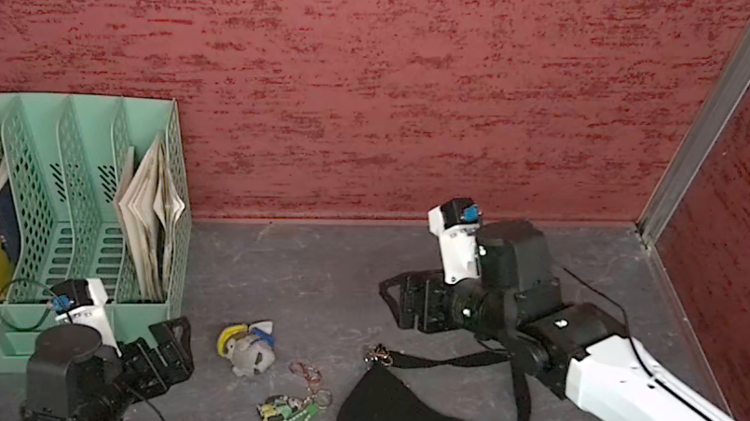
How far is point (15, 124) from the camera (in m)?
1.019
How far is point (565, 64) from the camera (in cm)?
101.9
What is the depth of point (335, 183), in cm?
120.3
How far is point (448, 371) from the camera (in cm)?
104.3
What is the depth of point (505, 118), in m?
1.100
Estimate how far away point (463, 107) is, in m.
1.076
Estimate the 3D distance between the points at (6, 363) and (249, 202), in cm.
49.8
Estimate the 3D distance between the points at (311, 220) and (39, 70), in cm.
52.5
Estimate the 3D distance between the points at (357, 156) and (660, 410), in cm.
73.1
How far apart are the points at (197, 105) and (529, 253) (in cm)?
63.9
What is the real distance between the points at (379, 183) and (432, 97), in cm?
19.3
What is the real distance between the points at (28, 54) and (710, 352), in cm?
117.3
